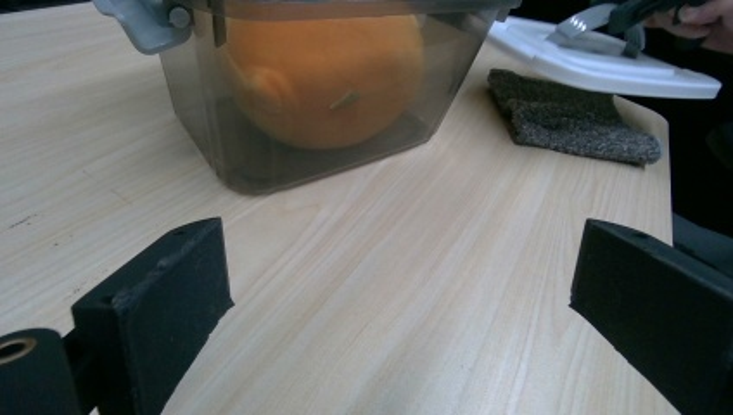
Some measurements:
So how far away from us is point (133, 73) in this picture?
approx. 32.2 centimeters
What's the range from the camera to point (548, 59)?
approx. 30.2 centimeters
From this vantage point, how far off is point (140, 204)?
approx. 22.5 centimeters
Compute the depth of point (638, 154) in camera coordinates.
approx. 37.2 centimeters
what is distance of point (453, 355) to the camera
approx. 19.7 centimeters
